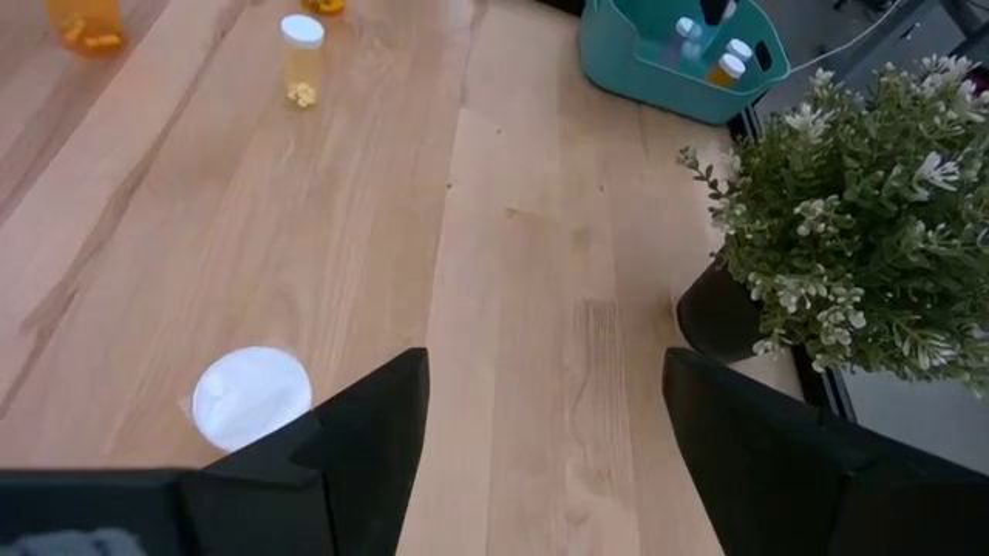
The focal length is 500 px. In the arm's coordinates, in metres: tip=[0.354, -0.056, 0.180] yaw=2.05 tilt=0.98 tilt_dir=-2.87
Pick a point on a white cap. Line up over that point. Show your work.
White cap: pixel (303, 31)
Spot straight below the gripper: (406, 508)
Gap right in the picture ≈ -0.109 m
Gap up in the picture ≈ 0.271 m
Picture right, in the arm's axes = (cos(yaw), sin(yaw)) = (cos(2.05), sin(2.05)) = (-0.461, 0.887)
Picture up, in the arm's axes = (-sin(yaw), cos(yaw)) = (-0.887, -0.461)
Move = gap right * picture right + gap up * picture up = -0.109 * (-0.461, 0.887) + 0.271 * (-0.887, -0.461) = (-0.190, -0.222) m
Goal = tip + move = (0.354, -0.056) + (-0.190, -0.222) = (0.164, -0.278) m
Length of the move = sqrt((-0.190)^2 + (-0.222)^2) = 0.292 m
Lined up already (within 0.02 m)? 0.292 >= 0.02, so no
